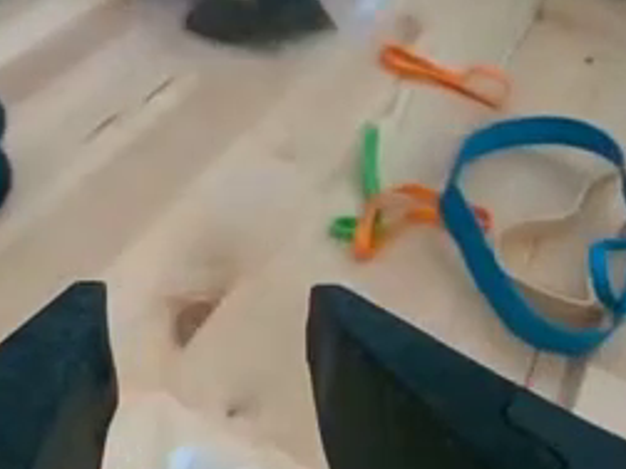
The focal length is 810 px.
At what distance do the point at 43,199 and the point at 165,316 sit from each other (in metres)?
0.082

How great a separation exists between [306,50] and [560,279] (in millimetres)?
190

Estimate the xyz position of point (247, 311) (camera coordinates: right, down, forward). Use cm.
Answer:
(-2.7, 3.0, 32.4)

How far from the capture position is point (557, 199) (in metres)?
0.418

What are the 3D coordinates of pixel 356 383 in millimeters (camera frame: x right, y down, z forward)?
(4, 16, 91)

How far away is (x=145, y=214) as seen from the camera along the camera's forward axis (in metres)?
0.350

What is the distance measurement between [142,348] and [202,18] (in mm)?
238

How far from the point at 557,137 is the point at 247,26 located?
17.7 centimetres

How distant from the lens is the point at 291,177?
38.9 centimetres

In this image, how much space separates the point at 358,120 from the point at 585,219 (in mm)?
116

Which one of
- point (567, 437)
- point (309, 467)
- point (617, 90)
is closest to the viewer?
point (567, 437)

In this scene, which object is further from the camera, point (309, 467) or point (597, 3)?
point (597, 3)

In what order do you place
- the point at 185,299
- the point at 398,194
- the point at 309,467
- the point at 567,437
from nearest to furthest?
the point at 567,437 → the point at 309,467 → the point at 185,299 → the point at 398,194

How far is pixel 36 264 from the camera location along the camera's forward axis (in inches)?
12.39

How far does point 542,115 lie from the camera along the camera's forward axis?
441mm

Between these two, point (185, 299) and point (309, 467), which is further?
point (185, 299)

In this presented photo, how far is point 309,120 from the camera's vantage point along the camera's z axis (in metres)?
0.423

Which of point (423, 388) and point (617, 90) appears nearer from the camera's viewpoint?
point (423, 388)

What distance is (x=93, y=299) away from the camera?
0.315 ft

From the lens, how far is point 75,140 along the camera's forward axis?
1.223ft

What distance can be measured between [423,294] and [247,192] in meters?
0.089

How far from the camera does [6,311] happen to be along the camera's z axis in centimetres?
29.6

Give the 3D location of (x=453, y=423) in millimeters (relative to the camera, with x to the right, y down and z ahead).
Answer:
(11, 16, 73)
